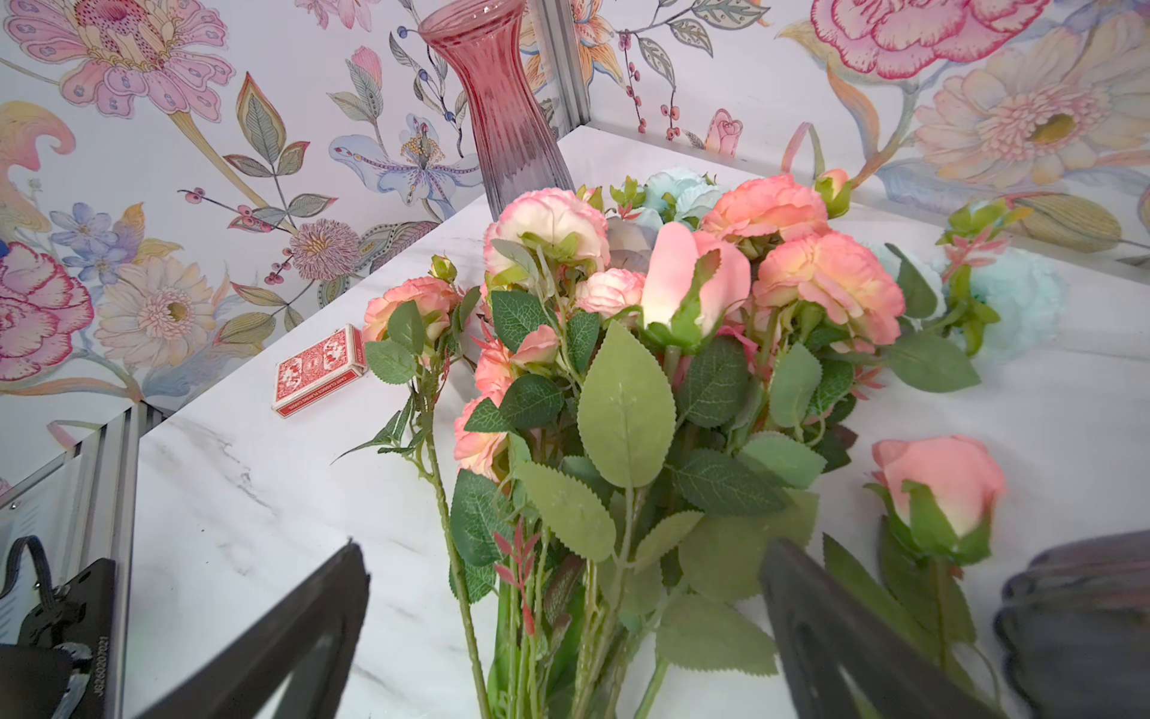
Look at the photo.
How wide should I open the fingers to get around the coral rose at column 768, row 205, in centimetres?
4 centimetres
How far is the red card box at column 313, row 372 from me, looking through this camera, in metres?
0.42 metres
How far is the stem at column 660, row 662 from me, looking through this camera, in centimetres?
19 centimetres
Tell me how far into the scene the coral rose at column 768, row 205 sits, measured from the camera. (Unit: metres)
0.24 metres
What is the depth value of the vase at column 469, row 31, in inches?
13 inches
